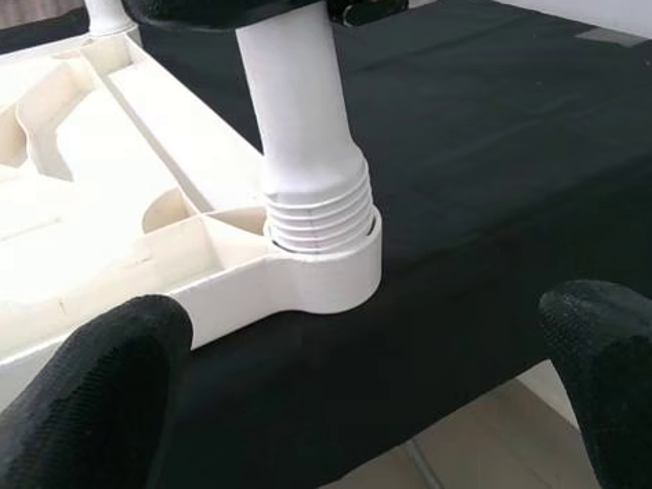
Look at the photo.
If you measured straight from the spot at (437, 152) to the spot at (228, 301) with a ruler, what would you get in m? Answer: 0.23 meters
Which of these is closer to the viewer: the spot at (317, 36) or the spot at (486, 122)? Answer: the spot at (317, 36)
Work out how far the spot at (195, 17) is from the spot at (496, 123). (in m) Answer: 0.32 meters
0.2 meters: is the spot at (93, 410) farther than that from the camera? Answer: no
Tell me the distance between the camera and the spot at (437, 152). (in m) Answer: 0.44 meters
